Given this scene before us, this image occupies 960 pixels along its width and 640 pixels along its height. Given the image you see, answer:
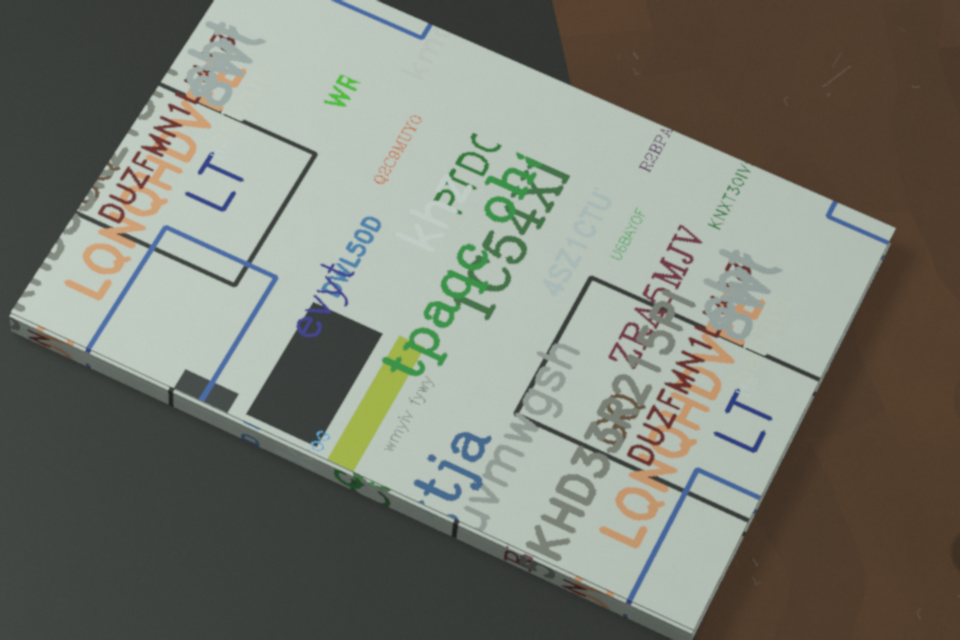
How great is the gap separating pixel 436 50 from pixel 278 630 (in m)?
0.21

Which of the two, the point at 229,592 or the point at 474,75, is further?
the point at 474,75

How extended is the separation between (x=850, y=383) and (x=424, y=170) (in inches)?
6.11

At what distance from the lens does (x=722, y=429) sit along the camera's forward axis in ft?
3.55

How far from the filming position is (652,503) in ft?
3.50

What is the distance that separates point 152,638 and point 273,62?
0.682 feet

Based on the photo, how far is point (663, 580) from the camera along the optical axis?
1055 millimetres

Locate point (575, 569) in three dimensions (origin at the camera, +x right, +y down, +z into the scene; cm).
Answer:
(2.9, 7.7, 105.6)

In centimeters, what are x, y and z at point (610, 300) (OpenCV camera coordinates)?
(4.2, -0.6, 110.4)

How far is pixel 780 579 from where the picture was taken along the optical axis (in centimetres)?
107.0

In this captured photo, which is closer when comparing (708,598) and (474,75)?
(708,598)

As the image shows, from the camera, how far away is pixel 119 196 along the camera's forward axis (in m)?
1.11

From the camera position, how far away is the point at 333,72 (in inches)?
44.91

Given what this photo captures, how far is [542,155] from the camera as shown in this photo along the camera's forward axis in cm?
113.0

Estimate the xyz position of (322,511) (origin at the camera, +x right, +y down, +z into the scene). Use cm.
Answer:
(-4.9, 6.0, 107.2)

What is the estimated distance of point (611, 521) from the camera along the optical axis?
106.4cm

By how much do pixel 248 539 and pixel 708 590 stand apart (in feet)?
0.47

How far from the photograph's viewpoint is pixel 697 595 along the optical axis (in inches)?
41.48

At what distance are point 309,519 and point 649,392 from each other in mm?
115

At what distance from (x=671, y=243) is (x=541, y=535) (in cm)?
11.5
